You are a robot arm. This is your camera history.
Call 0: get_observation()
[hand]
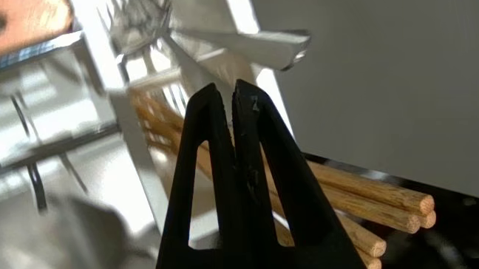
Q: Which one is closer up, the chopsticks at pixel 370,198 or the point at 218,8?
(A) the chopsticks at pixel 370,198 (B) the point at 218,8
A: A
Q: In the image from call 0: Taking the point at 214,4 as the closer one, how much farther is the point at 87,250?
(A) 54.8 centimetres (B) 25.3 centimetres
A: A
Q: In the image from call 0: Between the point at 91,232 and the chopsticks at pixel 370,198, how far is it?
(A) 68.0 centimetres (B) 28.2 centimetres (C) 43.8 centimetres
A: A
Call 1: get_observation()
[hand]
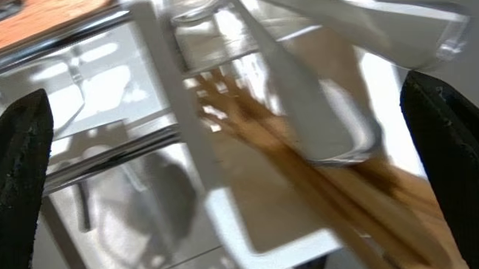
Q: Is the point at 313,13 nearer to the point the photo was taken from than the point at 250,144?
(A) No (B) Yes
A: B
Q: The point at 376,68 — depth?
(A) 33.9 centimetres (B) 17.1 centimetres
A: B
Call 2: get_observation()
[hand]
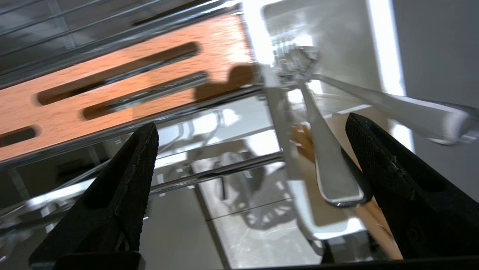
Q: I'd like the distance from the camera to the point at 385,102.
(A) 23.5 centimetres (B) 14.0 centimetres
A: B
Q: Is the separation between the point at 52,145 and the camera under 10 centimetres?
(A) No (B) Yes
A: A
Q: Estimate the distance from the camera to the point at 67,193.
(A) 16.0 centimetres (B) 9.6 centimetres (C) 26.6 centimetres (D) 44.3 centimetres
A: C
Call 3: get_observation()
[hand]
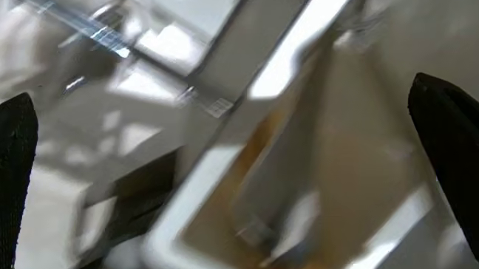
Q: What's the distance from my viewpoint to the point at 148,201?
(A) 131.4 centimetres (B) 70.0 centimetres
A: B
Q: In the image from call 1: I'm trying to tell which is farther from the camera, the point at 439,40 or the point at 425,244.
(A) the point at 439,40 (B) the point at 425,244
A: B
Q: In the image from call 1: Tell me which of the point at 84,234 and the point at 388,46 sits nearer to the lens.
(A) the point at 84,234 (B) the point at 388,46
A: B
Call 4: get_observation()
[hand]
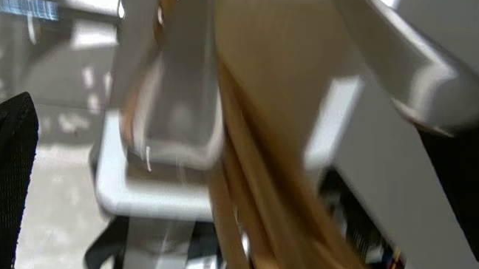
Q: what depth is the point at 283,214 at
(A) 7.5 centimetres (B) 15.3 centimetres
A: B
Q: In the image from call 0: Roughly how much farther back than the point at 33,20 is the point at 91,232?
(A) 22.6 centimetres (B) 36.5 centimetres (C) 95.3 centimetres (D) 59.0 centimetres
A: D
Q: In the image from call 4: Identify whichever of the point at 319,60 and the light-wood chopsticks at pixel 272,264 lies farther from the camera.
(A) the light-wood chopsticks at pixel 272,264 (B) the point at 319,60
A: B
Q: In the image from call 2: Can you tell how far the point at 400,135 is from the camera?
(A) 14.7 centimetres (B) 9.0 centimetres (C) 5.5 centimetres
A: A
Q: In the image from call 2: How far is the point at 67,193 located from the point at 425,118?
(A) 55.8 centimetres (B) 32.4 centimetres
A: B
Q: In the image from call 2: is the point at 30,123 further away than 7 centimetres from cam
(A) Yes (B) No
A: A
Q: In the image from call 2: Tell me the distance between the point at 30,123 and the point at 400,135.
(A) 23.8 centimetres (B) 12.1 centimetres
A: A
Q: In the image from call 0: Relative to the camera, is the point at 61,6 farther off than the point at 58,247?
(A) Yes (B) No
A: B
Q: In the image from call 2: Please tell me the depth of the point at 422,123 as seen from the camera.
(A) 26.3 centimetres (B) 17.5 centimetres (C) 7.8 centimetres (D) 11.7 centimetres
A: D
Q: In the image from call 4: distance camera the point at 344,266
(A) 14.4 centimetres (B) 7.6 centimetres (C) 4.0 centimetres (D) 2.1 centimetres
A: A
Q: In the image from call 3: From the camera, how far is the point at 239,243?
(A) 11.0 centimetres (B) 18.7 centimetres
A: B
